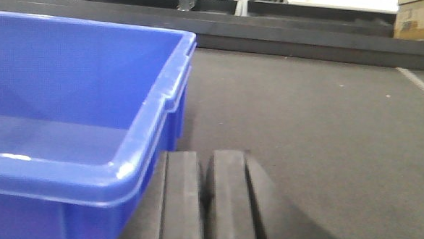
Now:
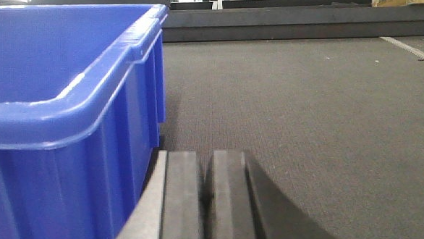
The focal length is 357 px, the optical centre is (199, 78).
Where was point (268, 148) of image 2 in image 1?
[271, 178]
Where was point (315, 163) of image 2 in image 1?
[312, 199]
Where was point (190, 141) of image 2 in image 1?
[202, 160]
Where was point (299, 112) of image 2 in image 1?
[305, 143]
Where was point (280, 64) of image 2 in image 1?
[294, 85]
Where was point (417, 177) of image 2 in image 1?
[401, 227]
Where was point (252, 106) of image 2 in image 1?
[262, 130]
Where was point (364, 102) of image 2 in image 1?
[367, 140]
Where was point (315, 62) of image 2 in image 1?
[328, 88]
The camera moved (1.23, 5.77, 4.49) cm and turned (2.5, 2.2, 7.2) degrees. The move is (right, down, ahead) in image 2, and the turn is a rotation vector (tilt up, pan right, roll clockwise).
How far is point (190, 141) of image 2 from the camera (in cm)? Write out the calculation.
Match in image 1: (202, 160)
Lens distortion: small
Corrected for the turn = (202, 160) rotated by (-2.5, -2.2, -7.2) degrees = (200, 176)
Parallax in y = 176 − 141 = 35 px
Pixels from centre = 176 − 78 = 98 px
Depth = (focal length × move down − pixels from centre × move ahead) ÷ parallax = (357 × 5.77 − 98 × 4.49) ÷ 35 = (2059.89 − 440.02) ÷ 35 = 1619.87 ÷ 35 = 46.3 cm
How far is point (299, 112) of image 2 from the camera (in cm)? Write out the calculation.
Match in image 1: (305, 143)
Lens distortion: small
Corrected for the turn = (305, 143) rotated by (-2.5, -2.2, -7.2) degrees = (299, 145)
Parallax in y = 145 − 112 = 33 px
Pixels from centre = 145 − 78 = 67 px
Depth = (focal length × move down − pixels from centre × move ahead) ÷ parallax = (357 × 5.77 − 67 × 4.49) ÷ 33 = (2059.89 − 300.83) ÷ 33 = 1759.06 ÷ 33 = 53.3 cm
